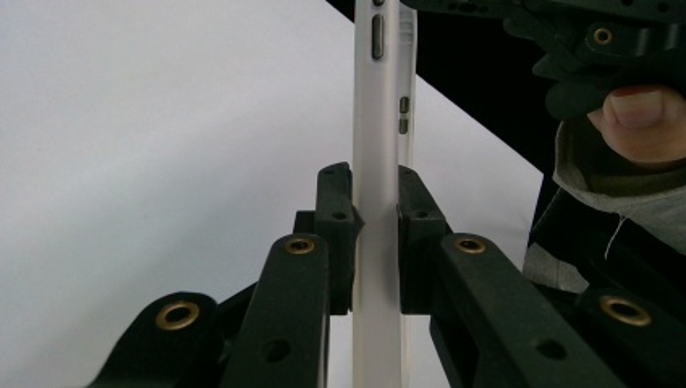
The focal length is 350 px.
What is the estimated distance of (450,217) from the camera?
34.5 centimetres

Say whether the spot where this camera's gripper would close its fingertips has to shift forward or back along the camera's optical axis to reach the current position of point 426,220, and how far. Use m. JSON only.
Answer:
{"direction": "back", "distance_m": 0.029}

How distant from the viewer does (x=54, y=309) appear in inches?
6.72

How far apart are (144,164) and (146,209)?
0.117 ft

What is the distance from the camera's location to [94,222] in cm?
20.1

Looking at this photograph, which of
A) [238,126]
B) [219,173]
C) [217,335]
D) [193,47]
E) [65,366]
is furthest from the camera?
[193,47]

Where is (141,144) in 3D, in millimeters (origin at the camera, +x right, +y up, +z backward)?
(-139, 35, -242)

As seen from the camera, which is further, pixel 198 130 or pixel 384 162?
pixel 198 130

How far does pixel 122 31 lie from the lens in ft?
0.962

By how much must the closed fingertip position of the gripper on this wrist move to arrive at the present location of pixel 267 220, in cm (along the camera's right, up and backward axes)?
(-6.3, -1.7, -14.1)

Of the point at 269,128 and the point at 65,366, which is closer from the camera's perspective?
the point at 65,366

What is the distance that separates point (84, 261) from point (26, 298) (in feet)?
0.091

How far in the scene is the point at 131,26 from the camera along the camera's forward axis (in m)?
0.301

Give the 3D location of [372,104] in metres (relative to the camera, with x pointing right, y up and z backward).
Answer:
(0.008, 0.024, -0.093)

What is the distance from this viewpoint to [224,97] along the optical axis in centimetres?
30.2

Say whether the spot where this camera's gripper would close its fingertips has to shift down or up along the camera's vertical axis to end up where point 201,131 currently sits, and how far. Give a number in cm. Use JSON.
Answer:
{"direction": "up", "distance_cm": 5.1}

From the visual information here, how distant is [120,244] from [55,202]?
4.3 cm

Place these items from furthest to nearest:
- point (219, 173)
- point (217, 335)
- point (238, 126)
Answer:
point (238, 126)
point (219, 173)
point (217, 335)

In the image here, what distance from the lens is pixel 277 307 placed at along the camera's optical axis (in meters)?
0.058

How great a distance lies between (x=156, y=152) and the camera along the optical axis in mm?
244

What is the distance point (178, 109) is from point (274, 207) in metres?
0.110

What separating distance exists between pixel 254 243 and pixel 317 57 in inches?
10.05

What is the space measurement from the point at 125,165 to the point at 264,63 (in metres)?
0.180

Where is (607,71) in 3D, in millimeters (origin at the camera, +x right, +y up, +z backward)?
(111, 51, -146)

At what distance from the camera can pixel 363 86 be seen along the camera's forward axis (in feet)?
0.309

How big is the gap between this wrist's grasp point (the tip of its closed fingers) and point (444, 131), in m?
0.351
